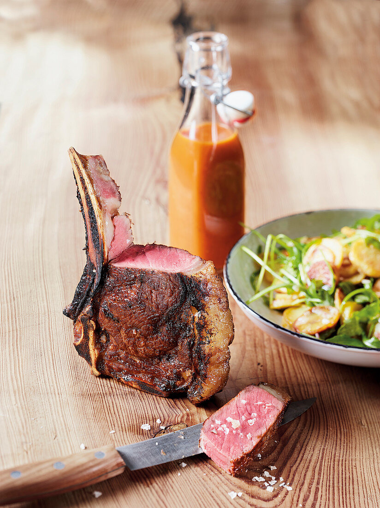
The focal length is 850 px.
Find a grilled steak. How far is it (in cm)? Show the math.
Pixel: (145, 300)
Edge pixels: (69, 150), (201, 400)
Apparent size = √((201 − 69)² + (400 − 150)²) = 283 px
Actual size ≈ 19.5 cm
Distance from the camera = focal length × actual size ÷ apparent size = 850 × 19.5 ÷ 283 = 58.6 cm
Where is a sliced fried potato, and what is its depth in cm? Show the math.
Pixel: (317, 320)
Edge pixels: (293, 328), (339, 312)
Apparent size = √((339 − 293)² + (328 − 312)²) = 49 px
Actual size ≈ 3.6 cm
Distance from the camera = focal length × actual size ÷ apparent size = 850 × 3.6 ÷ 49 = 62.4 cm
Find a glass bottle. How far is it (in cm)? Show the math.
Pixel: (205, 158)
Edge pixels: (205, 32), (207, 259)
Apparent size = √((207 − 205)² + (259 − 32)²) = 227 px
Actual size ≈ 19.5 cm
Distance from the camera = focal length × actual size ÷ apparent size = 850 × 19.5 ÷ 227 = 73.0 cm
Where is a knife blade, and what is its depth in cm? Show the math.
Pixel: (184, 441)
Edge pixels: (123, 460), (314, 402)
Apparent size = √((314 − 123)² + (460 − 402)²) = 200 px
Actual size ≈ 13.0 cm
Distance from the camera = focal length × actual size ÷ apparent size = 850 × 13.0 ÷ 200 = 55.2 cm
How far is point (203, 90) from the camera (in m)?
0.716
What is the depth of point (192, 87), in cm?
72.0
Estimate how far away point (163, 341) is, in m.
0.579
